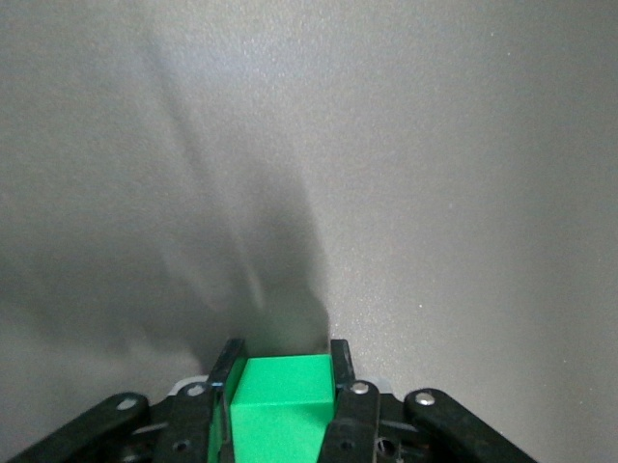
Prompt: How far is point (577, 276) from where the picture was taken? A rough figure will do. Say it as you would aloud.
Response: One hundred ninety-two millimetres.

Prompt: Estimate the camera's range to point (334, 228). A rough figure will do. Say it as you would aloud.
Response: One hundred sixty millimetres.

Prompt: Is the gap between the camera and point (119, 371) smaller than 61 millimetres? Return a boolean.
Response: False

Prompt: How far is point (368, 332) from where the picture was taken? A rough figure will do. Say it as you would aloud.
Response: One hundred seventy-three millimetres.

